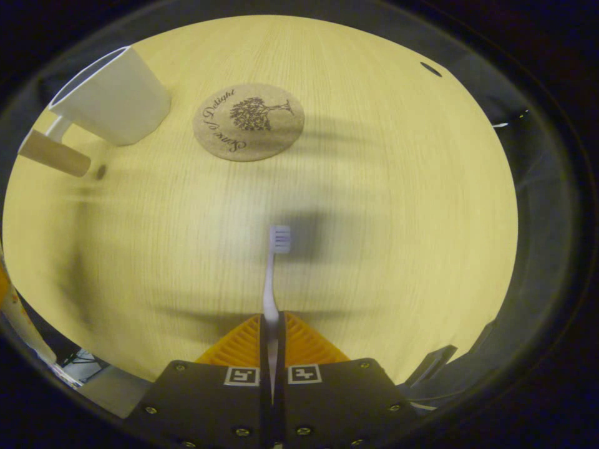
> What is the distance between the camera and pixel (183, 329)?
It's roughly 11.8 centimetres from the lens.
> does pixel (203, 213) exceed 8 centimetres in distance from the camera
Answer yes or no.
Yes.
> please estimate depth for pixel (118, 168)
The depth is 11.8 centimetres.
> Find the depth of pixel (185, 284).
12.2 centimetres.
